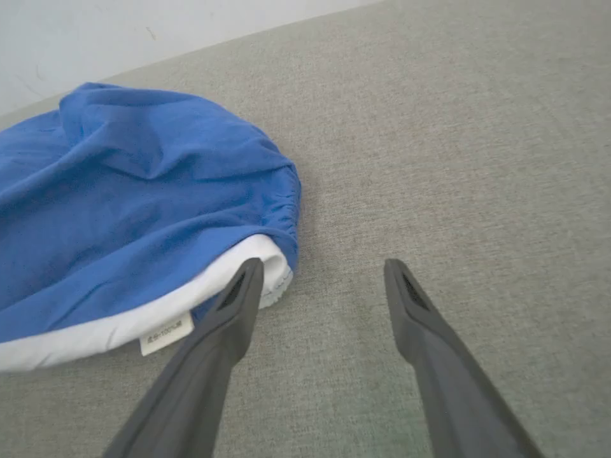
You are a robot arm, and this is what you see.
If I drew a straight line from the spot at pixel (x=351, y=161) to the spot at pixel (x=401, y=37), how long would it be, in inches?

6.6 in

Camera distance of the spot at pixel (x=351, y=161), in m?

0.193 m

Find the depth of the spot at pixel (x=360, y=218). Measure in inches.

6.7 in

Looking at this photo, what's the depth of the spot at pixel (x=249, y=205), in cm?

15.7 cm

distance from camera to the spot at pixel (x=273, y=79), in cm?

27.4 cm

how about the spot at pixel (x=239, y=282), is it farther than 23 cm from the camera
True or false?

false

